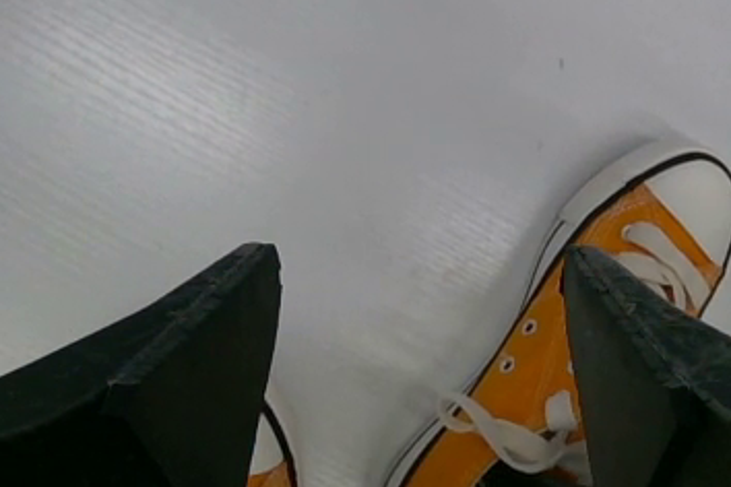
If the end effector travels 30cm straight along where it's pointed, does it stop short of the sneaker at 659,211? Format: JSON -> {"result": false}
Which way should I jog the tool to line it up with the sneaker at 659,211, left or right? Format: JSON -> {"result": "right"}
